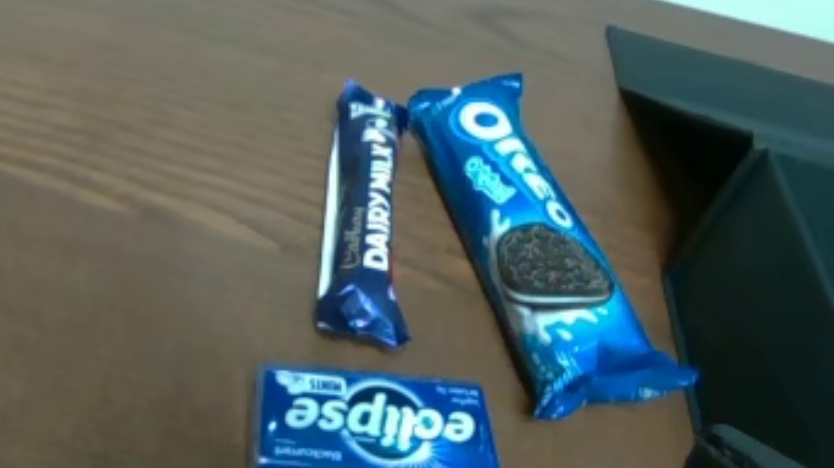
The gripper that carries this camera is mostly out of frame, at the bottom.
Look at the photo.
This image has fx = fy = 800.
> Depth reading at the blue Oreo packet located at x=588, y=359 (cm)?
27.1 cm
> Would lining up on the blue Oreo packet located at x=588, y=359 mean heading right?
yes
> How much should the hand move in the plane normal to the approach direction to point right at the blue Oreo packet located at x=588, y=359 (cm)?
right 9.6 cm, down 10.0 cm
